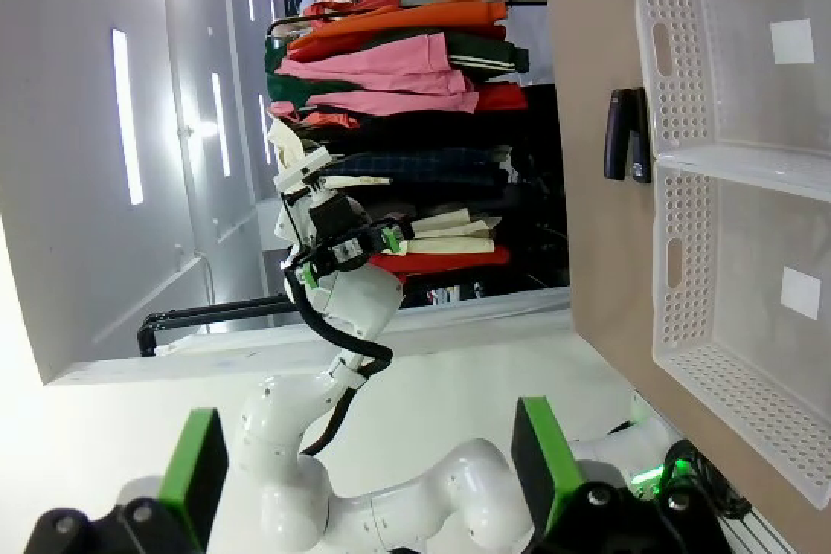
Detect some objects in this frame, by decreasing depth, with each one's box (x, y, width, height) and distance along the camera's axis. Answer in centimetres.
red garment: [371, 246, 140, 32]; 206.9 cm
black garment: [337, 182, 169, 30]; 199.9 cm
pink garment: [268, 101, 29, 17]; 191.5 cm
dark green garment: [265, 40, 95, 68]; 187.4 cm
black garment: [299, 110, 258, 44]; 186.1 cm
red garment: [302, 113, 58, 15]; 185.9 cm
red garment: [287, 24, 219, 39]; 181.3 cm
red garment: [476, 82, 52, 29]; 176.2 cm
pink garment: [308, 90, 171, 26]; 175.7 cm
orange garment: [288, 0, 220, 53]; 169.2 cm
dark green garment: [360, 27, 169, 55]; 167.4 cm
pink garment: [276, 34, 197, 61]; 166.5 cm

